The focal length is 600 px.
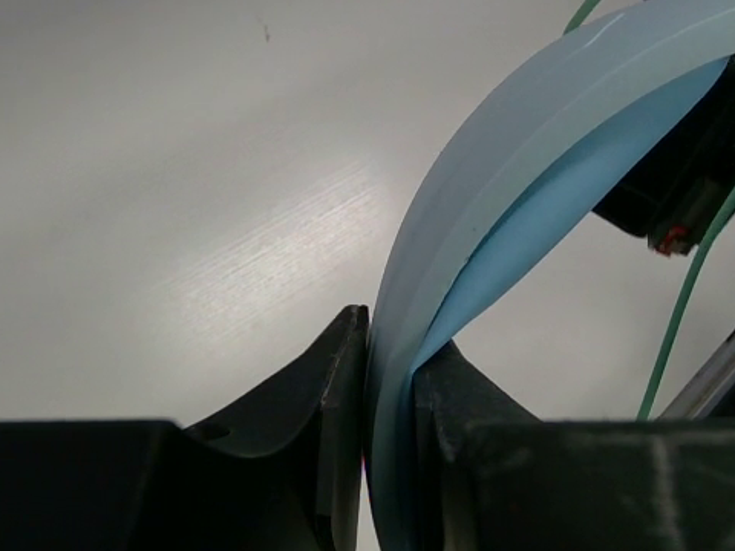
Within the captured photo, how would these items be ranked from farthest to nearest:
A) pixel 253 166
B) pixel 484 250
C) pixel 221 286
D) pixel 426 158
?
pixel 426 158
pixel 253 166
pixel 221 286
pixel 484 250

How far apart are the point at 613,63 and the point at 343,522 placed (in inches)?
3.40

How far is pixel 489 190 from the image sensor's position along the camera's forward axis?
0.097 m

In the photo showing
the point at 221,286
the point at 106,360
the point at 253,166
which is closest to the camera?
the point at 106,360

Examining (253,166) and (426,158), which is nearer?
(253,166)

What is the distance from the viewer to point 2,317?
17.45 inches

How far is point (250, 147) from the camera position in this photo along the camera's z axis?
1.736 feet

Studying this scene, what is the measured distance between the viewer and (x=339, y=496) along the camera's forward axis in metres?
0.094

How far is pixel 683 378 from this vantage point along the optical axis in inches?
21.89

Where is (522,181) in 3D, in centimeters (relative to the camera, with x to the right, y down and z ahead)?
(2.6, -1.6, 9.7)

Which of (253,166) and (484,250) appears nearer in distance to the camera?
(484,250)

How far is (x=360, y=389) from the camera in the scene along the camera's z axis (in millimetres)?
122

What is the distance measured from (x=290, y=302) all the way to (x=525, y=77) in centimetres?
39.9

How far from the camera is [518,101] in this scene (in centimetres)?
10.5

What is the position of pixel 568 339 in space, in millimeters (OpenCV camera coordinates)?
(186, 58, 541)

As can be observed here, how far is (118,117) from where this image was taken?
1.677 feet

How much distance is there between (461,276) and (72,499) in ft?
0.260

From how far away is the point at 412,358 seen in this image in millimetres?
106

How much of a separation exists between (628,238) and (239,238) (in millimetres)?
383

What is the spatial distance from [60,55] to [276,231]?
0.777ft

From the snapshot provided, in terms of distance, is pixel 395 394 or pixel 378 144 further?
pixel 378 144

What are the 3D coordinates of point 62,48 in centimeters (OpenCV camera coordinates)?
(-25.9, -19.4, 51.9)

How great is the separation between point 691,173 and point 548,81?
195 millimetres
